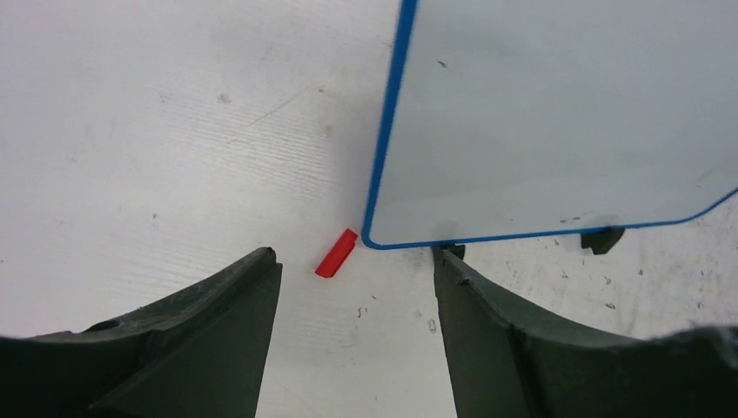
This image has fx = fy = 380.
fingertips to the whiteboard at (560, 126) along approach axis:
8.4 cm
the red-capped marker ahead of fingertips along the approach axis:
6.5 cm
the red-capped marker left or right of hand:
Left
